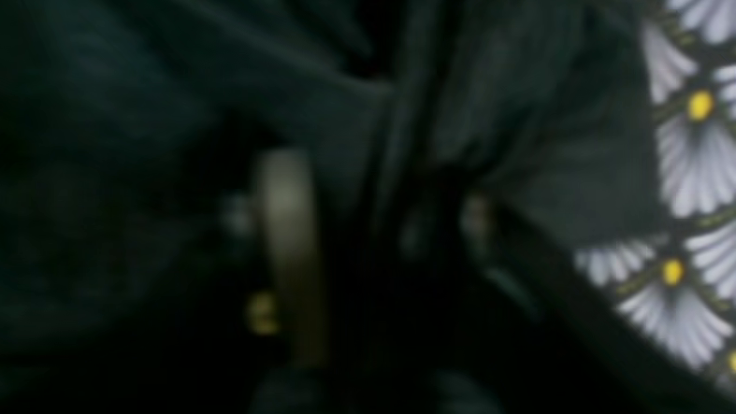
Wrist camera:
Any idea how far the T-shirt at pixel (12, 122) is from the spot at (709, 339)? Answer in a sentence.
=> The 3D distance between the T-shirt at pixel (12, 122) and the spot at (709, 339) comes to 16.5 centimeters.
what depth is the T-shirt at pixel (12, 122) at
Answer in a sentence.
=> The distance between the lens and the T-shirt at pixel (12, 122) is 10.4 centimeters.
I want to know how far the spot at (33, 109) is from the camera. Answer in a sentence.
=> From the lens, the spot at (33, 109) is about 10.4 centimeters away.
need distance the spot at (699, 290) to the spot at (33, 109)
Answer in a sentence.
=> As the crow flies, the spot at (699, 290) to the spot at (33, 109) is 15.4 centimeters.
What's the depth of the spot at (699, 290) in this frame? Answer in a sentence.
=> Measured from the camera, the spot at (699, 290) is 12.2 centimeters away.
What's nearer the camera in this picture, the spot at (674, 338) or the spot at (298, 101)? Answer in a sentence.
=> Of the two, the spot at (674, 338) and the spot at (298, 101), the one nearest the camera is the spot at (298, 101).
Depth to the spot at (709, 339), please. Answer in a sentence.
=> The picture puts the spot at (709, 339) at a depth of 12.4 centimeters.
